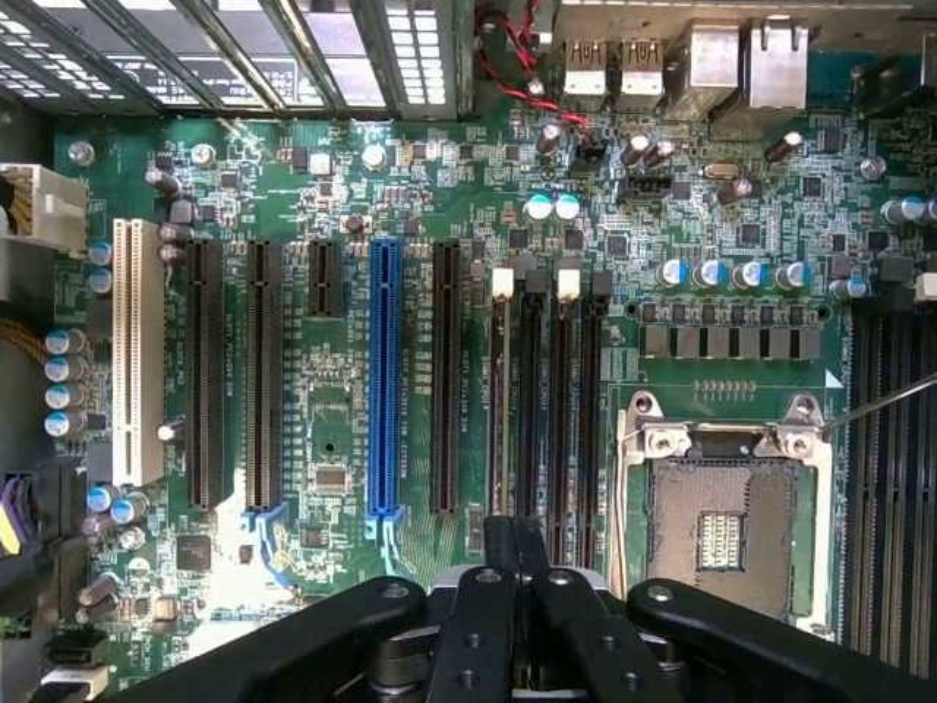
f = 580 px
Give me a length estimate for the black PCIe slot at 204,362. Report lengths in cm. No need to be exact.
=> 9 cm
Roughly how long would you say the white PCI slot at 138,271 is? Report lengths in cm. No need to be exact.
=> 8 cm
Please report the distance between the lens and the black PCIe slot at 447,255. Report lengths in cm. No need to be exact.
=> 19 cm
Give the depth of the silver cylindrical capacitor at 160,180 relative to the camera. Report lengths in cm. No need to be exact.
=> 19 cm
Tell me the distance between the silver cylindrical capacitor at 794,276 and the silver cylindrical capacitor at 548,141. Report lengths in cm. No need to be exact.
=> 9 cm
